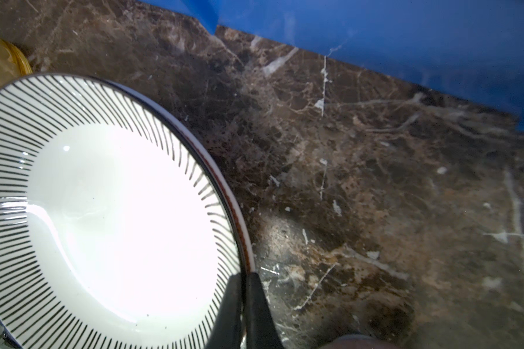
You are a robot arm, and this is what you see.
Query: Looking down from my wrist, is the marble off to my left? Yes or no?
Result: no
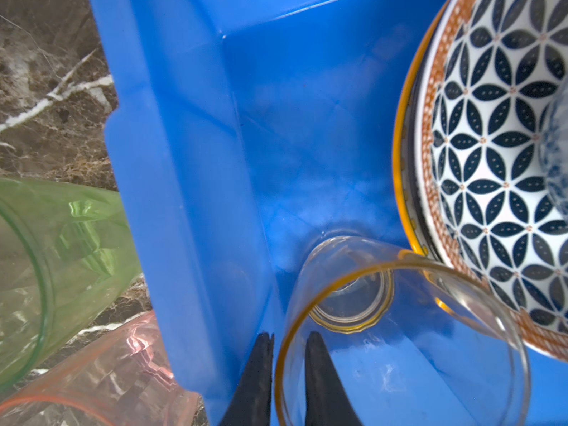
Query: Looking down from my wrist, is the translucent green plastic cup off to my left? Yes or no?
Result: yes
